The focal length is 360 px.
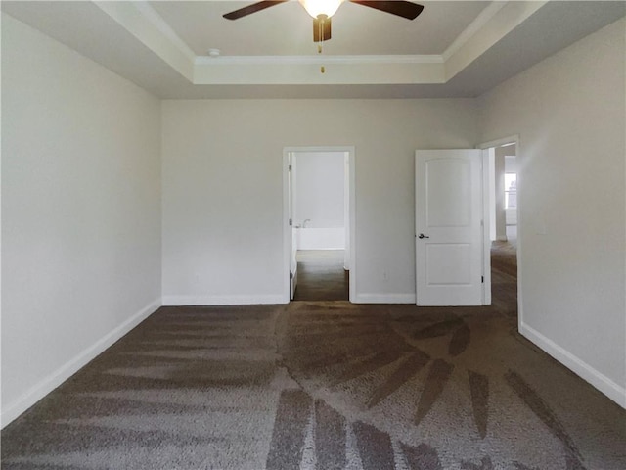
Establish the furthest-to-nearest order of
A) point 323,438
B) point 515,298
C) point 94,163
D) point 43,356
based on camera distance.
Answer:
point 515,298
point 94,163
point 43,356
point 323,438

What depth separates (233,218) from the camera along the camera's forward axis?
15.5 ft

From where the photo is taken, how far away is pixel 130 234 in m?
3.88

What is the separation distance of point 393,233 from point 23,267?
3.78m

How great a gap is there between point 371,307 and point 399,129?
7.54 ft

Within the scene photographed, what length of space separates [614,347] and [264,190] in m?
3.74

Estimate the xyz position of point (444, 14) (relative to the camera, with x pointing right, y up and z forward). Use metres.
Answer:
(1.09, 1.82, 3.00)

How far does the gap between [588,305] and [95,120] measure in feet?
14.2

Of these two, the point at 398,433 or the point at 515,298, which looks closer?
the point at 398,433

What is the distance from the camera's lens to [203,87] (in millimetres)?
4105

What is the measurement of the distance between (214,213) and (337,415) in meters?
3.14

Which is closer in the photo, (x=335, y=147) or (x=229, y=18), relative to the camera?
(x=229, y=18)

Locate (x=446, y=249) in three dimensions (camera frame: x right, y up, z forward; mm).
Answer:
(1692, -180, 4613)

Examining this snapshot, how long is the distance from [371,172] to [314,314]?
1933mm

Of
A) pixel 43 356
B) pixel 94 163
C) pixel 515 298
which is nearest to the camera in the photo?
pixel 43 356

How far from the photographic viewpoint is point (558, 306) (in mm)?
3154

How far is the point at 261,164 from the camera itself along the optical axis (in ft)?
15.4

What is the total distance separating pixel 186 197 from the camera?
15.4 feet

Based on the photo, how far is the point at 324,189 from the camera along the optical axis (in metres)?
9.88

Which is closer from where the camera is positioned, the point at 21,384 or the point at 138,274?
the point at 21,384

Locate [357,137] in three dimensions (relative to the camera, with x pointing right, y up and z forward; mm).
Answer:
(572, 1250, 4676)

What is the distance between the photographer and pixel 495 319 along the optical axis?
411 centimetres

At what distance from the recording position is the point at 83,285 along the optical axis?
3068mm
